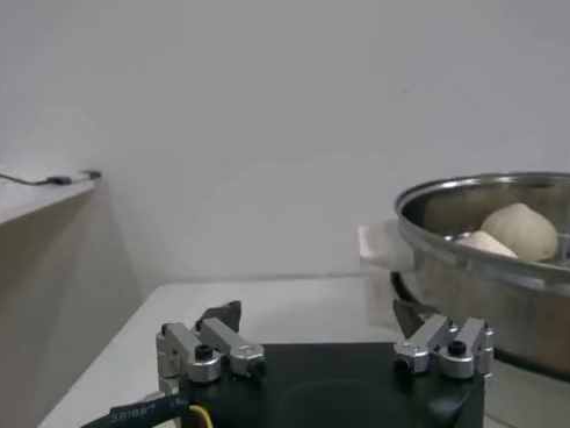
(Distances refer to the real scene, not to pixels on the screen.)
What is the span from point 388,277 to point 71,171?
59.6 cm

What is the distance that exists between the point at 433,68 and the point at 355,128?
15.2 cm

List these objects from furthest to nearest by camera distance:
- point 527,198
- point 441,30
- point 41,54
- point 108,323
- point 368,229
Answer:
point 108,323
point 41,54
point 441,30
point 527,198
point 368,229

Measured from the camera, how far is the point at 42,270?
2.450 ft

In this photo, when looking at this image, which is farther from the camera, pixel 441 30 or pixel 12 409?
pixel 12 409

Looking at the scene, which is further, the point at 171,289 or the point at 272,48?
the point at 171,289

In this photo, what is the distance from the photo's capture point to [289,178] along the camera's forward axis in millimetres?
668

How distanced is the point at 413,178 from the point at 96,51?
22.36 inches

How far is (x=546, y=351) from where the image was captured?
0.22 meters

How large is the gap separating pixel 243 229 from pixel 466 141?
16.27 inches

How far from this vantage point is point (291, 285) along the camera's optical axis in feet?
2.24

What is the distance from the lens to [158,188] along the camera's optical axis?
690 mm

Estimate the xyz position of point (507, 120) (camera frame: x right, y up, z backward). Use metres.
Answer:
(0.365, 0.153, -0.609)

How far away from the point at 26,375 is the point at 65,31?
68.9 cm

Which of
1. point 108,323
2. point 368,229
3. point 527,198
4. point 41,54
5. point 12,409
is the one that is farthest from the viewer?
point 12,409

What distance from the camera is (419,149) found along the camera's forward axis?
635mm

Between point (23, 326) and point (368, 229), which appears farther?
point (23, 326)

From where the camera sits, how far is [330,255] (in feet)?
2.30

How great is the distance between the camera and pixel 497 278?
0.23 metres

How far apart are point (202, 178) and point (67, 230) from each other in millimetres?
279

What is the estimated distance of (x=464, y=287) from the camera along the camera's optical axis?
0.25m

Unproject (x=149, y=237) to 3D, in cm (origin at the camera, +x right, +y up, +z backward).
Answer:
(-25.2, -4.4, -71.6)

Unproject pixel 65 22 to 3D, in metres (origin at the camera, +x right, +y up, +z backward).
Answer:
(-0.353, 0.307, -0.625)
